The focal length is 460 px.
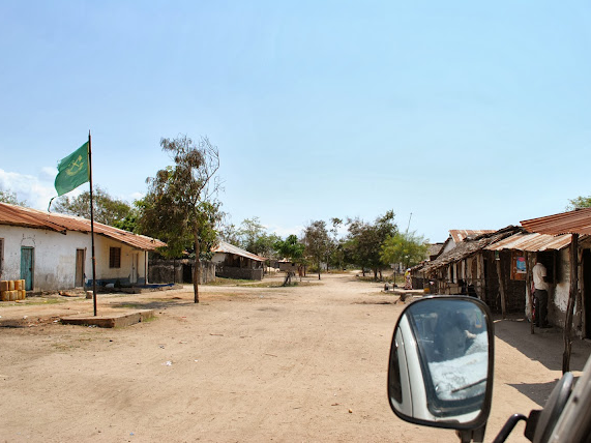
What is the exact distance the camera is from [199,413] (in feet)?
18.1

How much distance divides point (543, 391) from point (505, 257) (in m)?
10.7

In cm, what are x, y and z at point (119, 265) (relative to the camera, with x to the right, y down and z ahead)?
(-1147, 287, 2995)

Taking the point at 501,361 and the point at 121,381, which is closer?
the point at 121,381

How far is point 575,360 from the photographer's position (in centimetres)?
852

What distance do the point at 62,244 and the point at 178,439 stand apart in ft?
73.4

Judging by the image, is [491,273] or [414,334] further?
[491,273]

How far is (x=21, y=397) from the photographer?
594 centimetres

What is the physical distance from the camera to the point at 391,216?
53914mm

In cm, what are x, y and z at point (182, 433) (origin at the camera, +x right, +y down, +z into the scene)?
(-120, 226, 490)

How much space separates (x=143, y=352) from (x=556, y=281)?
35.0 ft

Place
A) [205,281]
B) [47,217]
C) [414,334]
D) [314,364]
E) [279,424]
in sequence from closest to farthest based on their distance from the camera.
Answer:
[414,334], [279,424], [314,364], [47,217], [205,281]

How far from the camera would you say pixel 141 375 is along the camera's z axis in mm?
7273

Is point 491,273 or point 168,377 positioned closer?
point 168,377

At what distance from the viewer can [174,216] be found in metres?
19.5

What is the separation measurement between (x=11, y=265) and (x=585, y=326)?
2180 cm

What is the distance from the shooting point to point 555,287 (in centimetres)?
1265

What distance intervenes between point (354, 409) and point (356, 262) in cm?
4761

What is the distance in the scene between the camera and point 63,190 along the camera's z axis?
48.0ft

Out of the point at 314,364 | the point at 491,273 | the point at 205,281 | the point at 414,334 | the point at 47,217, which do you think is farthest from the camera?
the point at 205,281

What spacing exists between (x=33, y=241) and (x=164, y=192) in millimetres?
7725

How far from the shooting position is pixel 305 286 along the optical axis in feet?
128

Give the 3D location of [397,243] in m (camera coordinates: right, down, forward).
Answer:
(9.25, 2.02, 41.56)
